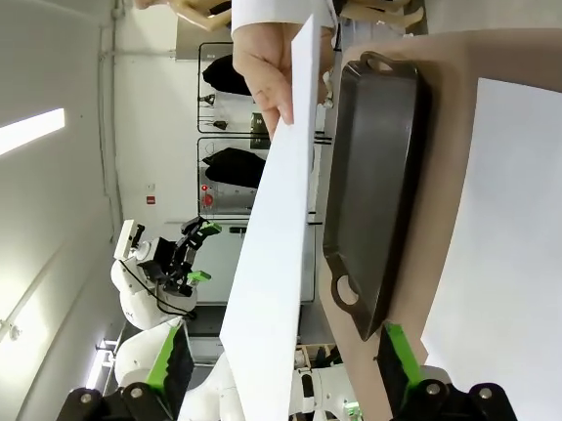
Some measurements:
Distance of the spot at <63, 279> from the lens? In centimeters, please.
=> 271.9
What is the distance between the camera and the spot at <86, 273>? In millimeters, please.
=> 3244
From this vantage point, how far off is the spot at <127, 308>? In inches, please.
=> 26.9
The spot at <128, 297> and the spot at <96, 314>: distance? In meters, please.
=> 3.390
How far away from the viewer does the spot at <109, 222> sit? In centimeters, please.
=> 396.9
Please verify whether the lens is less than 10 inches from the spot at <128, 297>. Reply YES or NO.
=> NO
